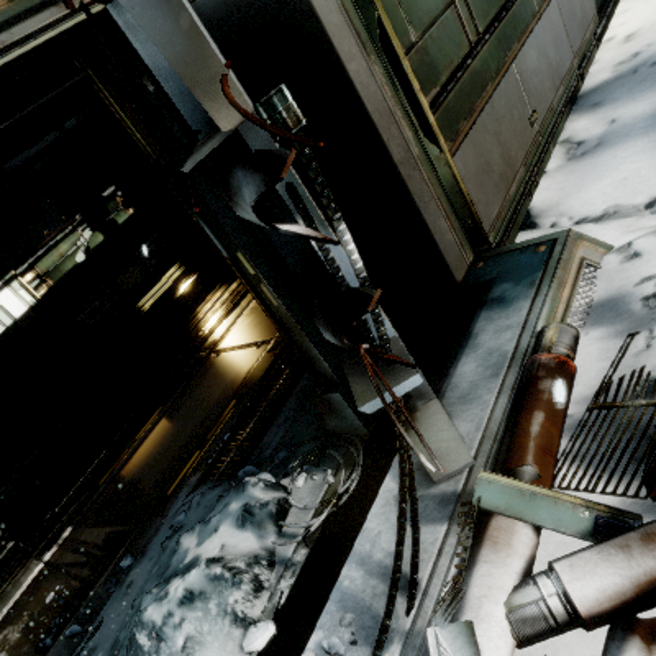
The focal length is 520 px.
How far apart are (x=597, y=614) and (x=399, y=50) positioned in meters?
3.64

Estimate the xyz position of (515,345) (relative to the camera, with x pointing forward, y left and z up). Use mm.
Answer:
(3481, -1203, -138)

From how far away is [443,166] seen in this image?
14.3 feet

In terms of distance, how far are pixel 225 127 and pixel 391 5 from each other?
257 cm

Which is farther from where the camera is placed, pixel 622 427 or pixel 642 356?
pixel 642 356

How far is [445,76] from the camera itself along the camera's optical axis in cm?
437

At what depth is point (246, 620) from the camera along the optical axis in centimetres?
275

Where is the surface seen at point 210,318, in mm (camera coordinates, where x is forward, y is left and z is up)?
(9133, 2058, 101)

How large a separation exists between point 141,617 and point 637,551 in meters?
2.68

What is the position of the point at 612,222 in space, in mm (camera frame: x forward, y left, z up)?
(4611, -2314, 818)

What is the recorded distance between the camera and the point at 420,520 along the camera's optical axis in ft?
9.00

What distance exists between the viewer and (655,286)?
3446mm

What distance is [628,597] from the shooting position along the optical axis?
6.62 feet

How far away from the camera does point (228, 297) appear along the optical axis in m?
9.49

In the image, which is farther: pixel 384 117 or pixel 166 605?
pixel 384 117

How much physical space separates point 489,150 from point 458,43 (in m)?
0.84

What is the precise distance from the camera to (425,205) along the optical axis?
421 cm

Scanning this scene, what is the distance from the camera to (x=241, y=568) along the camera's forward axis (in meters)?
2.94

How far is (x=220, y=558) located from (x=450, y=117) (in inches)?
143

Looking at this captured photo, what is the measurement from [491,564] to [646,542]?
0.62 meters

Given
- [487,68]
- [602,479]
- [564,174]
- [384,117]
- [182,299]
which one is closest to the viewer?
[602,479]

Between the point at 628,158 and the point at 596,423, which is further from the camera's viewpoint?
the point at 628,158

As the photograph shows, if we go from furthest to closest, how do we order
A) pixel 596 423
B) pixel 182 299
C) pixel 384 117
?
pixel 182 299, pixel 384 117, pixel 596 423
